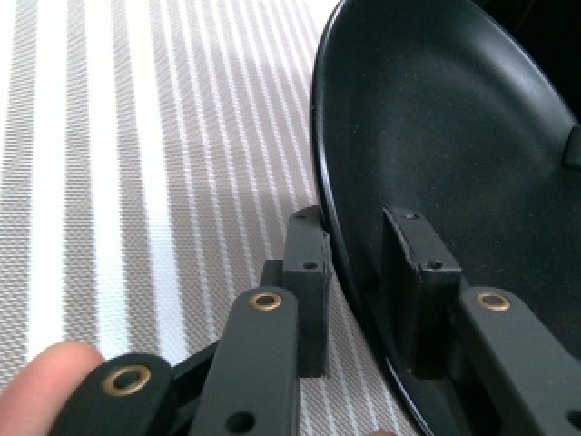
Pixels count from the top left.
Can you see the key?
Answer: no
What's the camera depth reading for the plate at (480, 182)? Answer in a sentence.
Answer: From where the picture was taken, the plate at (480, 182) is about 18.3 centimetres away.
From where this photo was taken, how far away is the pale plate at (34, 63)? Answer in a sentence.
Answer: I can't find the pale plate in this picture.
